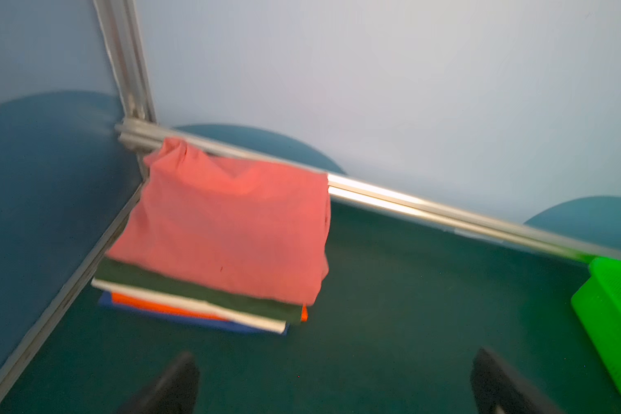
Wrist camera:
Measure the sideways offset of the pink cloth at pixel (228, 225) from the jaws.
a: 5.2 in to the right
b: 5.2 in to the left
Answer: b: 5.2 in to the left
By how much should the gripper move forward to bring its tips level with the pink cloth at pixel (228, 225)?
a: 33.1 in
b: 9.0 in
c: 17.3 in
Answer: b: 9.0 in
